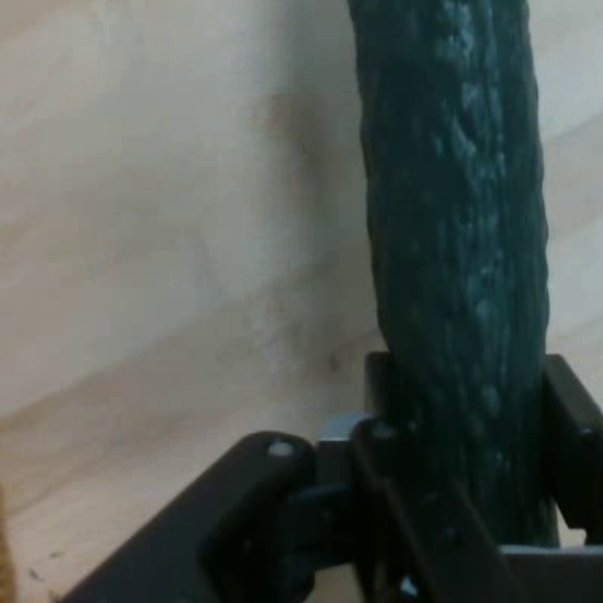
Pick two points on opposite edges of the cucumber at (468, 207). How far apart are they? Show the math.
Actual span ~ 3.1 cm
Opposite edges: (366, 218), (543, 200)
Span in the image = sqrt((543 - 366)**2 + (218 - 200)**2) = 178 px
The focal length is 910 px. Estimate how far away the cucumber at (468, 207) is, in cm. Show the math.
Distance from the camera = focal length * actual span / span in the image = 910 * 3.1 / 178 = 15.8 cm
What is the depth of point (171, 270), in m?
0.252
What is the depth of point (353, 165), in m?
0.255
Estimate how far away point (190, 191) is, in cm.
25.5
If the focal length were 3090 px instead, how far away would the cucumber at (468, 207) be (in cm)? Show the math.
Distance from the camera = focal length * actual span / span in the image = 3090 * 3.1 / 178 = 53.8 cm
